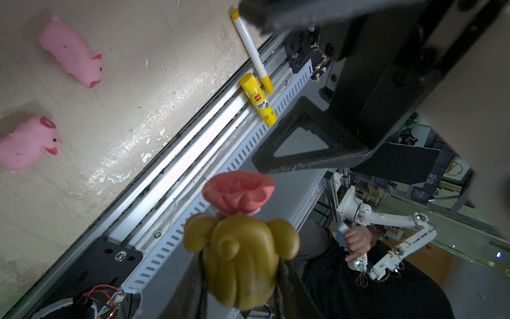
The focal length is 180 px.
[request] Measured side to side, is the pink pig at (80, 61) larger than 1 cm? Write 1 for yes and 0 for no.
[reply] 1
